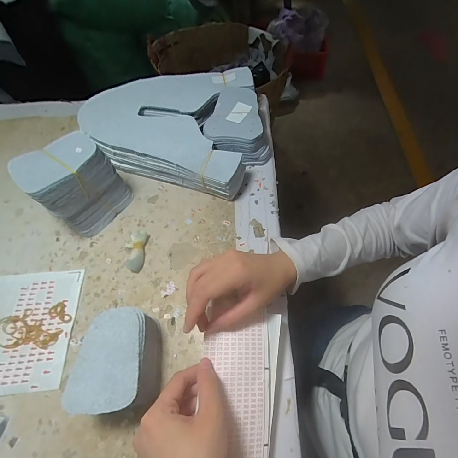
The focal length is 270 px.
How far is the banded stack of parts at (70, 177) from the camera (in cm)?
36.8
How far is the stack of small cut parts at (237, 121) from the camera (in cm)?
45.5
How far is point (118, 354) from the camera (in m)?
0.26
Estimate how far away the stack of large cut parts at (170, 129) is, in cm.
46.0
